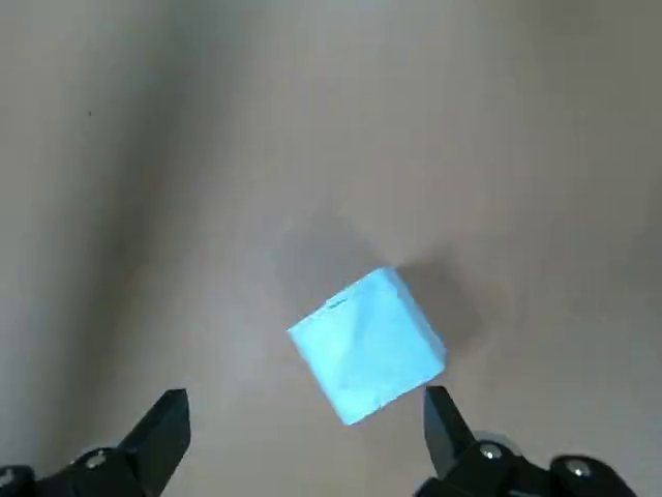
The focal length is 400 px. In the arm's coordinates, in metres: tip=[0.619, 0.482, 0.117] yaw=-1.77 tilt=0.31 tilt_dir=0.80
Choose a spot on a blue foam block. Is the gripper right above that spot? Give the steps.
Blue foam block: pixel (369, 344)
Where the gripper would land: (343, 360)
Offset right in the image ≈ 0.014 m
Offset up in the image ≈ 0.009 m
Image right, in the arm's axes = (cos(yaw), sin(yaw)) = (cos(-1.77), sin(-1.77)) = (-0.198, -0.980)
Image up, in the arm's axes = (-sin(yaw), cos(yaw)) = (0.980, -0.198)
Move = offset right · image right + offset up · image up = 0.014 · (-0.198, -0.980) + 0.009 · (0.980, -0.198) = (0.006, -0.016) m
Target = tip + move = (0.619, 0.482) + (0.006, -0.016) = (0.625, 0.466) m
Length of the move = √(0.006² + (-0.016)²) = 0.017 m
Lined up (within 0.02 m)? 0.017 < 0.02, so yes
